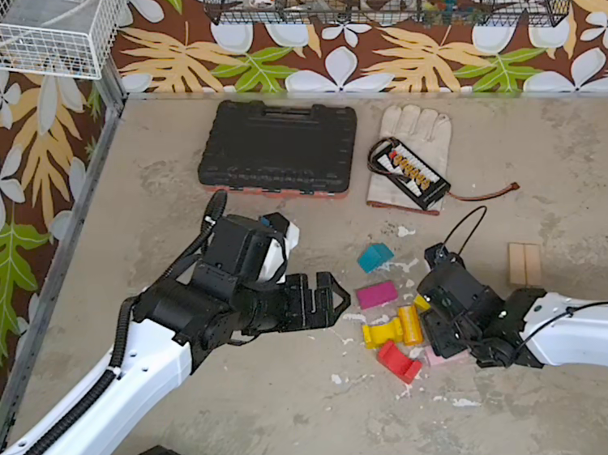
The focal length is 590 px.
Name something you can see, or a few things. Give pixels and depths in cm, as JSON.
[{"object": "magenta wood block", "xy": [383, 292], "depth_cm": 95.3}, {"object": "yellow cylinder wood block", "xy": [372, 334], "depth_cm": 89.0}, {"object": "white work glove", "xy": [426, 133], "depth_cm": 115.1}, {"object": "red arch wood block", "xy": [389, 355], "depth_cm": 87.3}, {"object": "black plastic tool case", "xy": [258, 147], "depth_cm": 109.1}]
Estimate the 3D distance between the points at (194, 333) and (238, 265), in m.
0.094
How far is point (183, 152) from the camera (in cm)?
113.7
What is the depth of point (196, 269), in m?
0.628
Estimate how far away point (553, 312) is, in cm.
61.9
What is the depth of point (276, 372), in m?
0.880
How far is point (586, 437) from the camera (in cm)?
82.4
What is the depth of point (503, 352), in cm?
64.9
